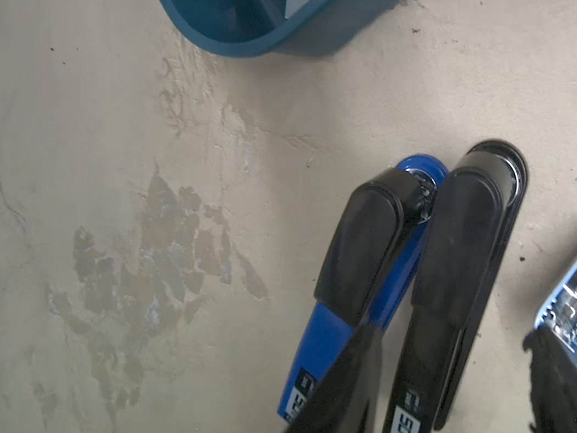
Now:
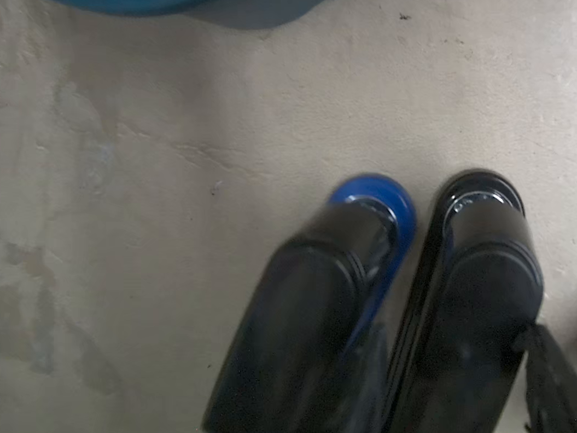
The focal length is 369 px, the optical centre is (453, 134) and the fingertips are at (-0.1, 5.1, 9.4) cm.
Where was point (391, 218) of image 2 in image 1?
[430, 183]
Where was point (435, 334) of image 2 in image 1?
[434, 231]
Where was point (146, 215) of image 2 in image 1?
[273, 183]
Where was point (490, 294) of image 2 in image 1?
[462, 203]
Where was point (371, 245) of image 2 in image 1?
[412, 194]
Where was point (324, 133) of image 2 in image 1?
[370, 119]
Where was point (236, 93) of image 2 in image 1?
[316, 99]
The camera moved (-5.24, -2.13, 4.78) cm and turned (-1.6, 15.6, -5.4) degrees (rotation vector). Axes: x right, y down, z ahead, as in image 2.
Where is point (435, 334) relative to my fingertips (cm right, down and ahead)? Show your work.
Match in image 1: (434, 231)
Lens distortion: small
With the camera's turn undone = (434, 231) rotated by (1.6, -15.6, 5.4) degrees = (321, 218)
Parallax in y = 218 - 334 = -116 px
Pixels from centre = 218 - 134 = 84 px
Depth = (focal length * move down - pixels from centre * move ahead) / parallax = (369 * (-2.13) - 84 * 4.78) / (-116) = (-785.97 - 401.52) / (-116) = -1187.49 / (-116) = 10.2 cm
Right of the camera: about -0.5 cm
Down from the camera: about 5.1 cm
Offset = (right, down, depth) - fingertips = (-0.5, 5.1, 10.2) - (-0.1, 5.1, 9.4) = (-0.4, 0.0, 0.8) cm
If I closed now, would that point be between the fingertips? maybe
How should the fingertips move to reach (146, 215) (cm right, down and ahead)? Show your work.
Match in image 1: (273, 183)
Lens distortion: small
With the camera's turn undone = (273, 183) rotated by (1.6, -15.6, 5.4) degrees = (122, 155)
Parallax in y = 155 - 215 = -60 px
Pixels from centre = 155 - 134 = 21 px
Depth = (focal length * move down - pixels from centre * move ahead) / parallax = (369 * (-2.13) - 21 * 4.78) / (-60) = (-785.97 - 100.38) / (-60) = -886.35 / (-60) = 14.8 cm
Right of the camera = (x - centre x) * depth / focal length = (146 - 453) * 14.8 / 369 = -12.3 cm
Down from the camera = (y - centre y) * depth / focal length = (215 - 134) * 14.8 / 369 = 3.2 cm
Offset = (right, down, depth) - fingertips = (-12.3, 3.2, 14.8) - (-0.1, 5.1, 9.4) = (-12.2, -1.9, 5.4) cm
If I closed now, would that point be between the fingertips? no
